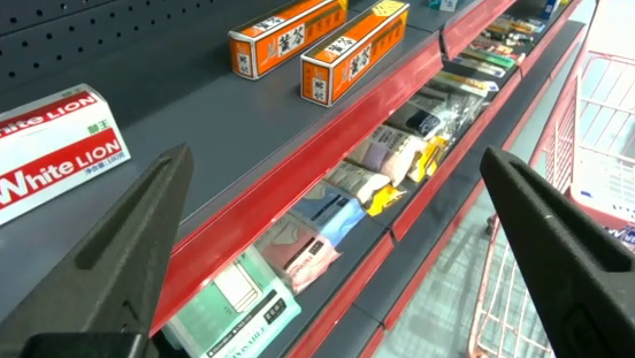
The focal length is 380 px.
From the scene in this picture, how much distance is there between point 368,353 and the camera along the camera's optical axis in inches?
39.33

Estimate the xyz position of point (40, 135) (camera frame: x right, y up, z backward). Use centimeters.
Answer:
(-19.0, 3.0, -25.4)

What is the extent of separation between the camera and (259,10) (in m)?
0.561

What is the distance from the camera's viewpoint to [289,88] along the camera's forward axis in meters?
0.382

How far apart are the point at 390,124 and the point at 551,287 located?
0.820 metres

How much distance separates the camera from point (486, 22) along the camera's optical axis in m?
0.592

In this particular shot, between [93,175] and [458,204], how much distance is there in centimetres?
126.6

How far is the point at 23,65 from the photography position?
0.394m

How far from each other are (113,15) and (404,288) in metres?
0.989

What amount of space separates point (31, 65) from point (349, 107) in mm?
347

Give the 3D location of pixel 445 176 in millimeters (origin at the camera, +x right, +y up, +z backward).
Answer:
(316, 5, -934)

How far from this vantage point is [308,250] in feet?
2.300

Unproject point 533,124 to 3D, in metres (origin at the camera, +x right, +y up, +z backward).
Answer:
(1.066, 0.267, -1.869)

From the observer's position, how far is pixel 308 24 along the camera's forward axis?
0.433 metres

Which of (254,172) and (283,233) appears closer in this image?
(254,172)

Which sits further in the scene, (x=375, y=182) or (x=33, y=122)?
(x=375, y=182)

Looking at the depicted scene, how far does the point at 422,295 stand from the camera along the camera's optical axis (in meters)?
1.230

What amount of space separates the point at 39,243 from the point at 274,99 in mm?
223

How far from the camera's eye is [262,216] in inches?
11.69

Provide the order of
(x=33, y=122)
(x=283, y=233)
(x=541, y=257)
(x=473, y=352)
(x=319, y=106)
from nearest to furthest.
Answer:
(x=541, y=257) → (x=33, y=122) → (x=319, y=106) → (x=283, y=233) → (x=473, y=352)

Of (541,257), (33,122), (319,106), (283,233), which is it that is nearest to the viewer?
(541,257)

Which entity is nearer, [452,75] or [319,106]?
[319,106]

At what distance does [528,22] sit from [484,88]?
21.96 inches
